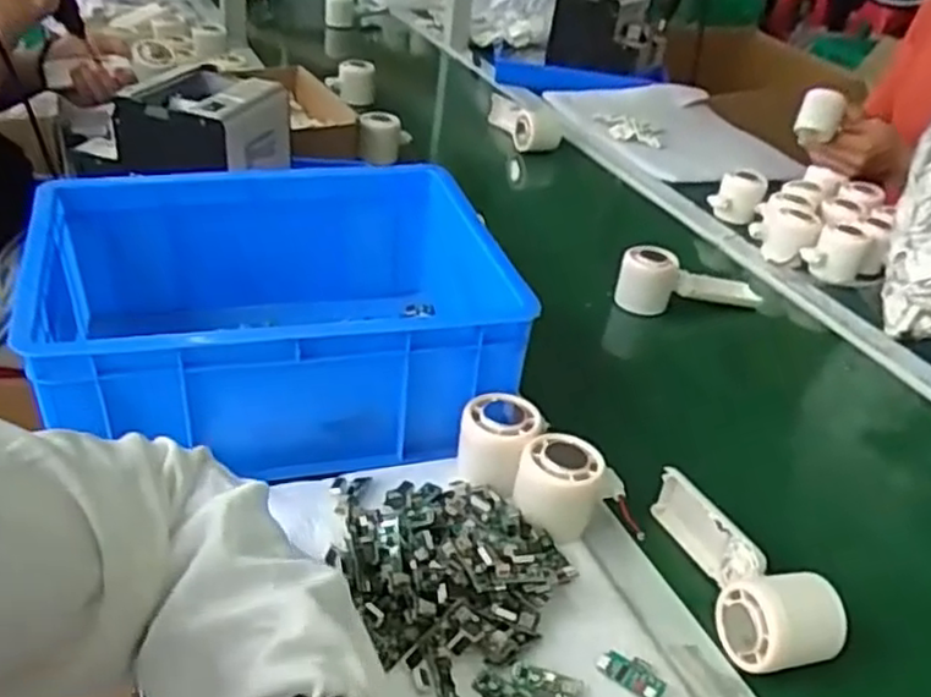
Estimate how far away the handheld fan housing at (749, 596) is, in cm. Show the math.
Edge pixels: (651, 508), (844, 648)
Real size ≈ 16.0 cm
Apparent size = sqrt((844 - 651)^2 + (648 - 508)^2) = 238 px
Focal length ≈ 840 px
Distance from the camera = focal length * real size / apparent size = 840 * 16.0 / 238 = 56.5 cm
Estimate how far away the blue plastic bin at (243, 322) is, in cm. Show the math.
Edge pixels: (9, 335), (540, 312)
Real size ≈ 41.8 cm
Apparent size = sqrt((540 - 9)^2 + (335 - 312)^2) = 531 px
Distance from the camera = focal length * real size / apparent size = 840 * 41.8 / 531 = 66.1 cm
